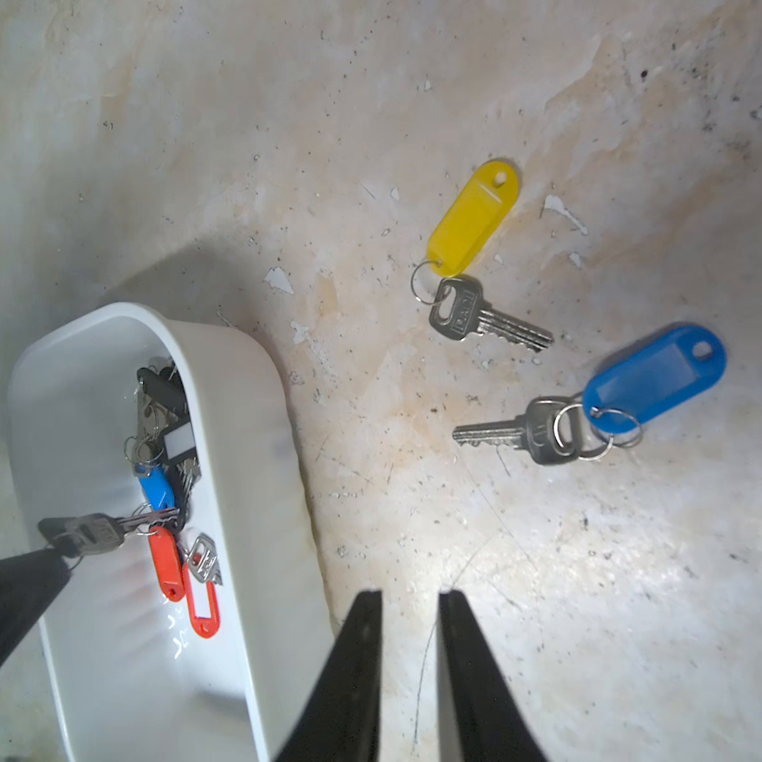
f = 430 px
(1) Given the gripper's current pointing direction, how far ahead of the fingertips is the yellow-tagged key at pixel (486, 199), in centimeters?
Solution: 12.0 cm
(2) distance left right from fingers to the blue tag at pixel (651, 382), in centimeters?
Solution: right by 9.0 cm
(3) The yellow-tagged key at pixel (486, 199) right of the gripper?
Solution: yes
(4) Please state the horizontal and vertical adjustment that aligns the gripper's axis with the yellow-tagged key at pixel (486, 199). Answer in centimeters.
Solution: right by 3.7 cm, then up by 6.9 cm
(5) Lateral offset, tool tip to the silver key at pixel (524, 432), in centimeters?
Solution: right by 5.3 cm
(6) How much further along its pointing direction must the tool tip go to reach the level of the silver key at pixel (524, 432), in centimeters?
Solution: 8.2 cm
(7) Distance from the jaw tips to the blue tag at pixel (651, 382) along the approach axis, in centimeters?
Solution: 7.1 cm
